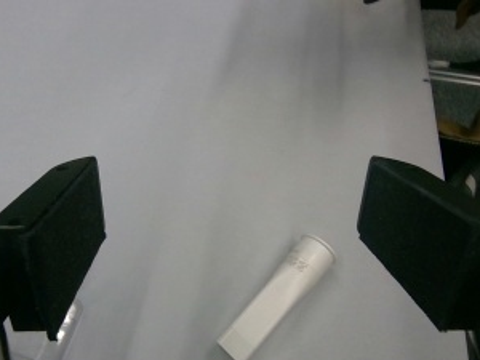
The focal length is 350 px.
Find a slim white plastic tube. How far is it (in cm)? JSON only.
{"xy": [311, 258], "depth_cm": 21.4}
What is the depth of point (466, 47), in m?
1.353
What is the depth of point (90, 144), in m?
0.296
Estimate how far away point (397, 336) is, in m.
0.213
